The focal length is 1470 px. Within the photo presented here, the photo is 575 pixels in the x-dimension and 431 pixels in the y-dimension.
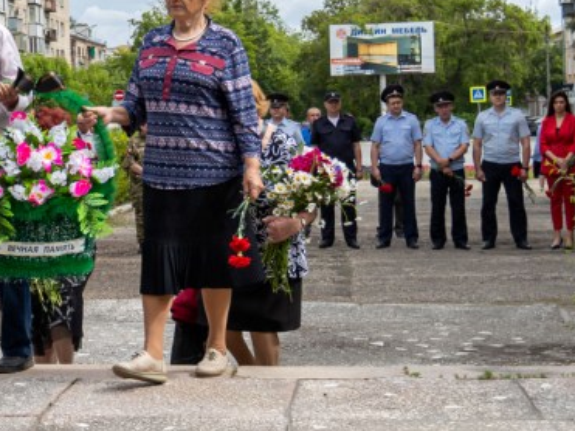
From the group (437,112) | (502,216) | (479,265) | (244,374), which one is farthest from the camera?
(502,216)

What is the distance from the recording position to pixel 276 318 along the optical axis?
740 cm

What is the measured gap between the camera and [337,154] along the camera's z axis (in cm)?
1965

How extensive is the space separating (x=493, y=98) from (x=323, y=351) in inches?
363

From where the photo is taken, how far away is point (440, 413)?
6127mm

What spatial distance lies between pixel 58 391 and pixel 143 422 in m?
0.80

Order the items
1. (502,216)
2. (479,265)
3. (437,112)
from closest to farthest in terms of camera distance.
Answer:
(479,265) < (437,112) < (502,216)

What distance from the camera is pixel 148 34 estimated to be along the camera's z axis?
7.19 meters

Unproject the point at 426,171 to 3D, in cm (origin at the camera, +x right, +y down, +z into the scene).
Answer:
(181, -59, 1963)

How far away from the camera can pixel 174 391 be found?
655 cm

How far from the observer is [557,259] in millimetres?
17259

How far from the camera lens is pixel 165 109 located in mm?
6665

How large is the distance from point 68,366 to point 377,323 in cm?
487

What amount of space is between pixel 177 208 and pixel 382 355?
12.0ft

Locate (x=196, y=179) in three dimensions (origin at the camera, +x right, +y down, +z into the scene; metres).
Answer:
(-0.41, -0.16, 6.68)

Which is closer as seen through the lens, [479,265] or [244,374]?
[244,374]

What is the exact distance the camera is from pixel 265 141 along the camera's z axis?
735 centimetres

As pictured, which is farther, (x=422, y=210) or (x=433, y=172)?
(x=422, y=210)

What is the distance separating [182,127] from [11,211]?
0.89m

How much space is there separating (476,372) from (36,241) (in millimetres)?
2107

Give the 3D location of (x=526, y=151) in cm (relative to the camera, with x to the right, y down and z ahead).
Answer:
(296, -81, 1884)

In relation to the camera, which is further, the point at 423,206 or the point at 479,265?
the point at 423,206

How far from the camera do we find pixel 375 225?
2371cm
